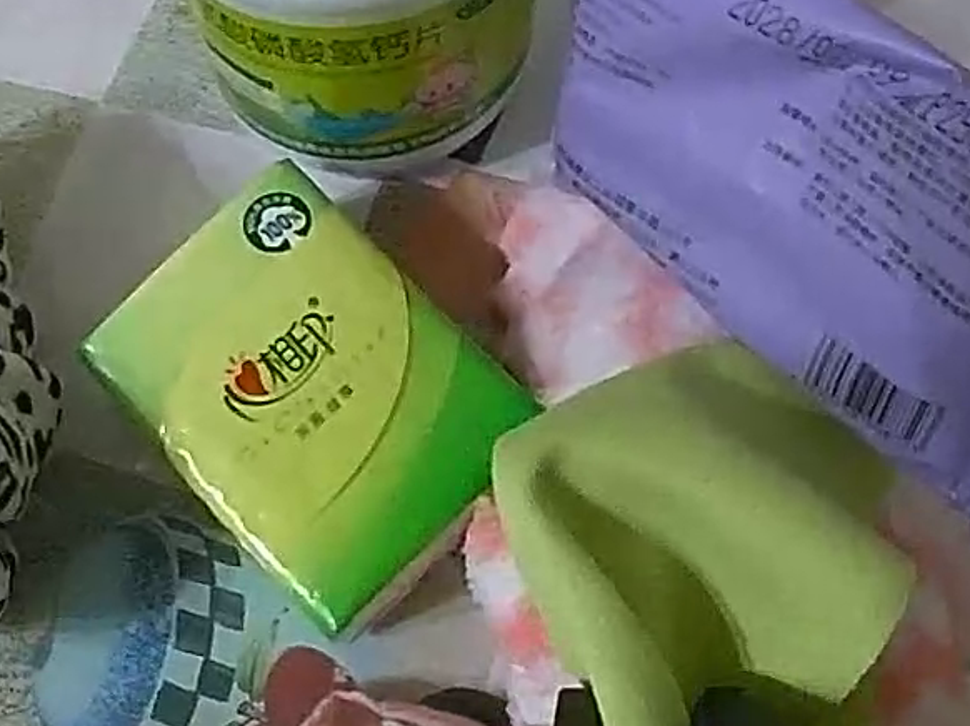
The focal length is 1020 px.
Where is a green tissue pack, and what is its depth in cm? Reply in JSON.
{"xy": [310, 415], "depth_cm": 14.7}
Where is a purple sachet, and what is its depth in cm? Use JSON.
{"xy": [860, 215], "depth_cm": 11.7}
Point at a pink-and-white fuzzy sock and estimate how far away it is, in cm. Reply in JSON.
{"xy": [594, 298], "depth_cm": 15.6}
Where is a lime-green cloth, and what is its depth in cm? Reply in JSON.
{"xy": [710, 548], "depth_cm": 12.4}
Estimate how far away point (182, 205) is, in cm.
17.3
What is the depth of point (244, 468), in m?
0.144
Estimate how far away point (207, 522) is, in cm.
16.3
